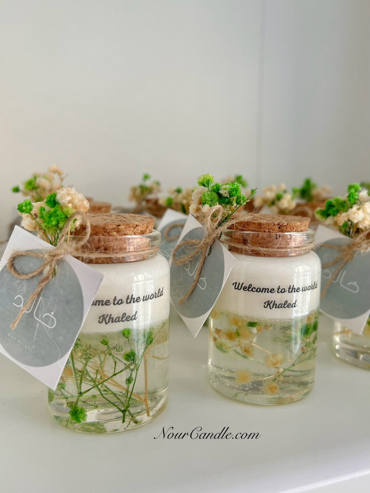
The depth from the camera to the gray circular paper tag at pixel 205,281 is 26 centimeters.
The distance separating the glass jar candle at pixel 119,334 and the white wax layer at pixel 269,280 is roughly 6 centimeters.
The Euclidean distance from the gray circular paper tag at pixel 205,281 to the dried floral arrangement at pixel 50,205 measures 7 centimeters.
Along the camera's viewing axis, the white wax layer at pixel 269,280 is 25 centimeters out.
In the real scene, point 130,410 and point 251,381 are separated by 5 centimeters, point to point.
